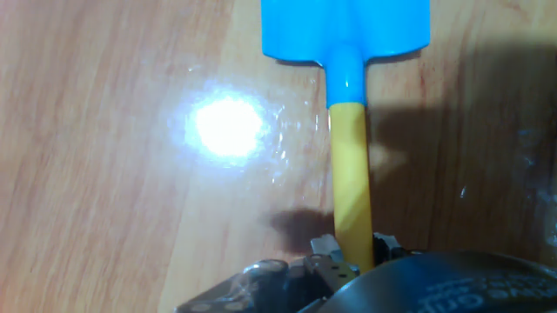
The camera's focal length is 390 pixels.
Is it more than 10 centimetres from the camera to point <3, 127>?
Yes.
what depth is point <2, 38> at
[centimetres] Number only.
26.0
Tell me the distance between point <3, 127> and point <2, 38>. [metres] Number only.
0.059
